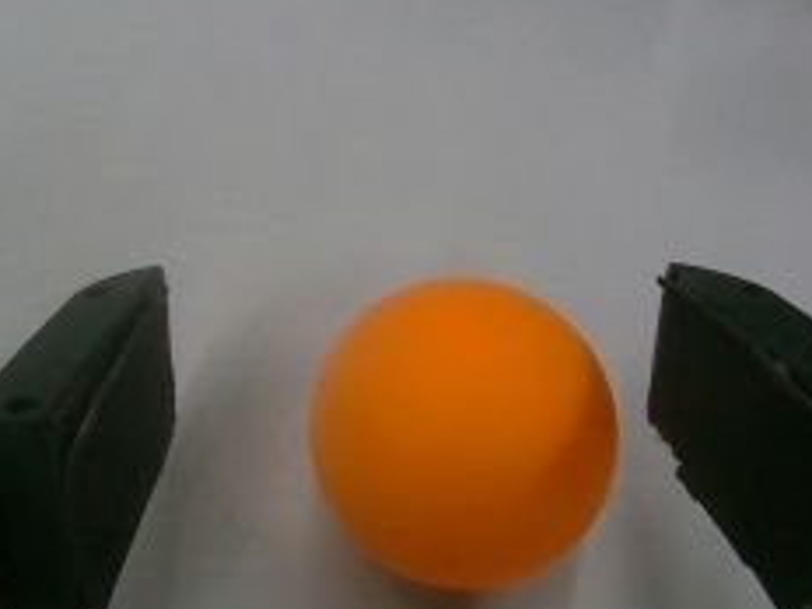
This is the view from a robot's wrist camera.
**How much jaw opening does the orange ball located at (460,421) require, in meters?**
about 0.039 m

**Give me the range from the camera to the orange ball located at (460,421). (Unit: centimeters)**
about 9.1 cm

